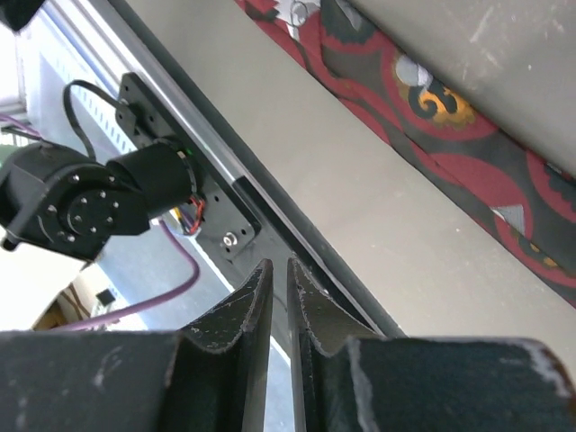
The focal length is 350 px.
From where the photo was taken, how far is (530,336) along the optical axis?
212 mm

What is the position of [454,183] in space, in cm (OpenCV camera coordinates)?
(9.2, -2.0, 19.2)

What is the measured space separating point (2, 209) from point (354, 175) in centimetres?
23.8

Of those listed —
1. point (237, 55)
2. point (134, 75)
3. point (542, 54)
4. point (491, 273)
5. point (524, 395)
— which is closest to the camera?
point (524, 395)

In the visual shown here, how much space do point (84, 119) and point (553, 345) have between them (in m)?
0.51

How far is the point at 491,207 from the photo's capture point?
0.18 metres

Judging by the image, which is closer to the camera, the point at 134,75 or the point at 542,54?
the point at 542,54

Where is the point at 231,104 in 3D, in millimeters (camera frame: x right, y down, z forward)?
(-44, -90, 279)

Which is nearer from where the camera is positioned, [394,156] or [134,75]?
[394,156]

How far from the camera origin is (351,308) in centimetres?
30.5

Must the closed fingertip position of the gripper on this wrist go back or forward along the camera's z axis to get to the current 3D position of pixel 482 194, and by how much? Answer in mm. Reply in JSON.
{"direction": "forward", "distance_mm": 35}

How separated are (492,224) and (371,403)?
19.1cm

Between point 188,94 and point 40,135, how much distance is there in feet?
1.27

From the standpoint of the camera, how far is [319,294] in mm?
103

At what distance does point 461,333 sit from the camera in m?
0.24

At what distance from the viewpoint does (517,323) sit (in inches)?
8.41

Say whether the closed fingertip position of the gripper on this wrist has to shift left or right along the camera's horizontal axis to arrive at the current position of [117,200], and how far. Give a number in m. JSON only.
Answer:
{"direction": "left", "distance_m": 0.125}

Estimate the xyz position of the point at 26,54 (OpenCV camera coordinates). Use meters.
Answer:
(-0.340, -0.214, 0.454)

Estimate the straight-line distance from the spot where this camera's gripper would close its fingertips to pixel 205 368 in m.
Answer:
0.11

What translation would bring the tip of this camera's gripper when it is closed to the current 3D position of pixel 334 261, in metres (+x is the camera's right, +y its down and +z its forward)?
(0.042, 0.015, 0.144)

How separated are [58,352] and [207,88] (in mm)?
285

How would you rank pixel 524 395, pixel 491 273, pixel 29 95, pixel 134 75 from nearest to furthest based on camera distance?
pixel 524 395 < pixel 491 273 < pixel 134 75 < pixel 29 95

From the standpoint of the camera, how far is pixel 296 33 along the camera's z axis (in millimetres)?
204

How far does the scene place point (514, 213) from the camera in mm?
179

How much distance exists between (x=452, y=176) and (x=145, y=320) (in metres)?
0.60

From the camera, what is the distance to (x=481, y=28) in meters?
0.16

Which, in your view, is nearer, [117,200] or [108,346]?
[108,346]
